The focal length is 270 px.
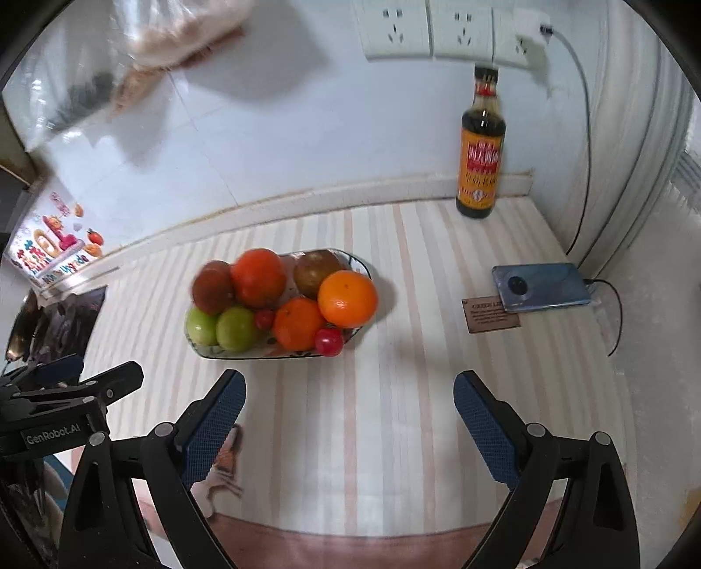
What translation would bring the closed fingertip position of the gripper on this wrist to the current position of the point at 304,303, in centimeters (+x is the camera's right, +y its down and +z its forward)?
(-4.9, -3.0, 16.4)

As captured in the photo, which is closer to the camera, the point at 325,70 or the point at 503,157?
the point at 325,70

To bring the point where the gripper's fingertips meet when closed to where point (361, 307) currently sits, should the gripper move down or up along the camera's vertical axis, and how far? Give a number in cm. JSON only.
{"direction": "up", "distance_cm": 2.6}

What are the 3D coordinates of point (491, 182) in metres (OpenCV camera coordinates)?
(0.208, -0.168, 0.329)

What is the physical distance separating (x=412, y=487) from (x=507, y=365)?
17.2 cm

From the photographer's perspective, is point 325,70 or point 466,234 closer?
point 325,70

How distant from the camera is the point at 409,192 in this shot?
425 millimetres

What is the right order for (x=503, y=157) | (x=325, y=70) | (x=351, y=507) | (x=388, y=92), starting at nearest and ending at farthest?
(x=351, y=507), (x=325, y=70), (x=388, y=92), (x=503, y=157)

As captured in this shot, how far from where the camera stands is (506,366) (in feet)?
0.880

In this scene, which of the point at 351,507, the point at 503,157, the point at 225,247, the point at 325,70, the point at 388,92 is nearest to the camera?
the point at 351,507

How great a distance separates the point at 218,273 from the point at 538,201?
22.24 inches

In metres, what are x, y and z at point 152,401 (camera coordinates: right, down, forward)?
(-0.304, 0.161, 0.316)

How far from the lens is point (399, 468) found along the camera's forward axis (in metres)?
0.235

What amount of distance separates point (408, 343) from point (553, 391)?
19.3 cm

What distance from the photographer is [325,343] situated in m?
0.271

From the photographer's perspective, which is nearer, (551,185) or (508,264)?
(508,264)

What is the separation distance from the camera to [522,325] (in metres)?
0.289

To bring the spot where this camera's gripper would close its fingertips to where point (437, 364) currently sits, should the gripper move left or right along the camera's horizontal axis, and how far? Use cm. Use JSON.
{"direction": "right", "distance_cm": 9.9}

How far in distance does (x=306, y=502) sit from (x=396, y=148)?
0.483m

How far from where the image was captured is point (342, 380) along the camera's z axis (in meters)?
0.297

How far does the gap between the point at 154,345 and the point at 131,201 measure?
0.978 feet

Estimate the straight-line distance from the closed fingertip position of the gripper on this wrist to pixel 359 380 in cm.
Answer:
17.5

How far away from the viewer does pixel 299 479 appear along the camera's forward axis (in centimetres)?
24.2

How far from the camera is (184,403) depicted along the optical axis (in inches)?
12.14

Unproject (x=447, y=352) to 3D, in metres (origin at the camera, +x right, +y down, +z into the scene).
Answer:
(0.113, 0.063, 0.293)

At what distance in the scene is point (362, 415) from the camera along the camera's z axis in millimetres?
272

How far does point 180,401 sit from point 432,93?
555 mm
